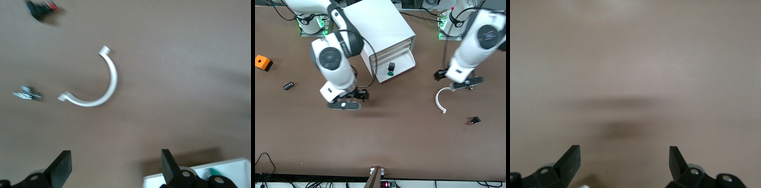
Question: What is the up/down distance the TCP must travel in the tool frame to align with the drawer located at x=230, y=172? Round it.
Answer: 18 cm down

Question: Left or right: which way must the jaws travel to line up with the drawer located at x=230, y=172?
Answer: right

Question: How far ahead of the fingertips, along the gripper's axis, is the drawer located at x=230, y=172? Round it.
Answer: 25 cm

